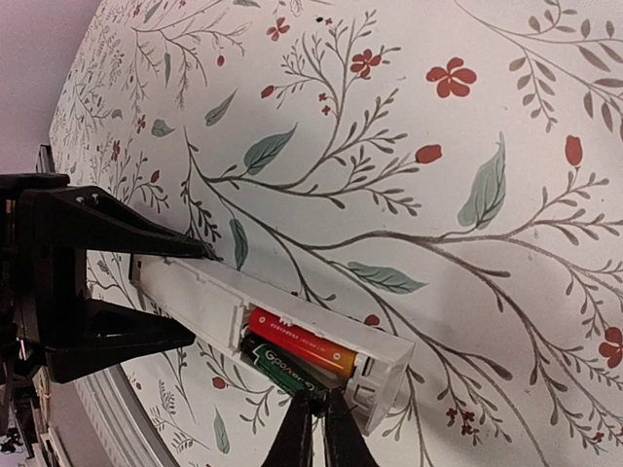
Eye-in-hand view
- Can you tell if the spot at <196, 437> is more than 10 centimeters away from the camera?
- Yes
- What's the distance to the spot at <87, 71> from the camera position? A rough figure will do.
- From the look of it, the spot at <87, 71> is 33 centimeters from the camera.
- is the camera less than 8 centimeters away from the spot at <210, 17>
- No
